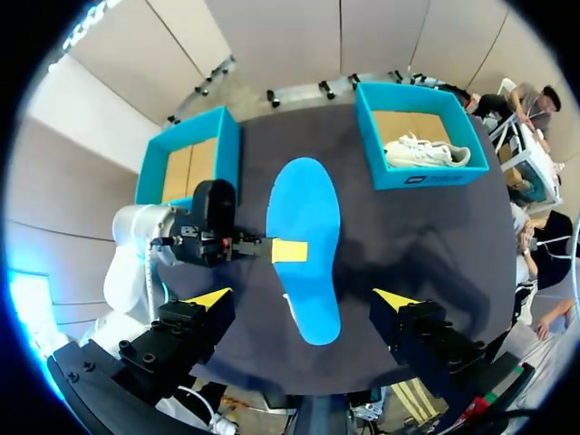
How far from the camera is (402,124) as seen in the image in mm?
531

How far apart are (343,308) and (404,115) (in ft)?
2.21

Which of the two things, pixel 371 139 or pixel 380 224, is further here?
pixel 380 224

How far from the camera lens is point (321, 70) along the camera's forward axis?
123.0 cm

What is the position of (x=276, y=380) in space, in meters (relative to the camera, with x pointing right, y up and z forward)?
(-0.084, -0.510, 0.461)

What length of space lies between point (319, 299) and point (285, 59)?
161.4cm

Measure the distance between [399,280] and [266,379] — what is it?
1.722ft

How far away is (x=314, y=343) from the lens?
247 millimetres

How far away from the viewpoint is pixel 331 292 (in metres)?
0.22

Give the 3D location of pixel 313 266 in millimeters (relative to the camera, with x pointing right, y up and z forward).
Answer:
(12, -51, 217)

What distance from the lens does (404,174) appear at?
15.59 inches

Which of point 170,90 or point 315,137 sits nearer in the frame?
point 315,137

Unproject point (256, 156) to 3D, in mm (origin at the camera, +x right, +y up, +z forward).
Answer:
(-149, 217, 582)

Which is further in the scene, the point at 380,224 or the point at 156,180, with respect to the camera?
the point at 156,180

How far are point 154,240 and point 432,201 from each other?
2.179 feet

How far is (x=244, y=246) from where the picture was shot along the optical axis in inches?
8.19

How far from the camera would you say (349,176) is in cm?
53.3

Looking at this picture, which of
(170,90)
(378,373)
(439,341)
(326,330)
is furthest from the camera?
(170,90)

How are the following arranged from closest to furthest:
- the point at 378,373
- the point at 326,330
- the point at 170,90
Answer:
the point at 326,330
the point at 378,373
the point at 170,90

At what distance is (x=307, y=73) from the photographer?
4.136 feet

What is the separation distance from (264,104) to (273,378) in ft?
6.50

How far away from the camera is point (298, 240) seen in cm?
22.0

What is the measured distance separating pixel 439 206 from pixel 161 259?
691 millimetres
